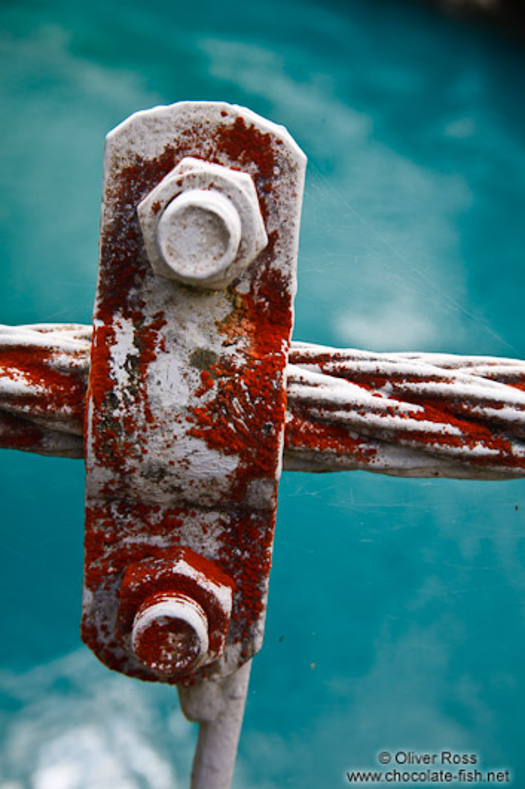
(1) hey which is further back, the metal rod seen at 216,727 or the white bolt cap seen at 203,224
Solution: The metal rod
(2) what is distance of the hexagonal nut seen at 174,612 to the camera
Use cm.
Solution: 19.0 centimeters
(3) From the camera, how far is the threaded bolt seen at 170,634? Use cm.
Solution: 19.2 centimeters
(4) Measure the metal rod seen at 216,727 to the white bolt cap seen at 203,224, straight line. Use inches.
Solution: 5.2 inches
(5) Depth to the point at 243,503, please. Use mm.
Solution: 202 millimeters
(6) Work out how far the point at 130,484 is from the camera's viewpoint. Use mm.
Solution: 199 millimeters
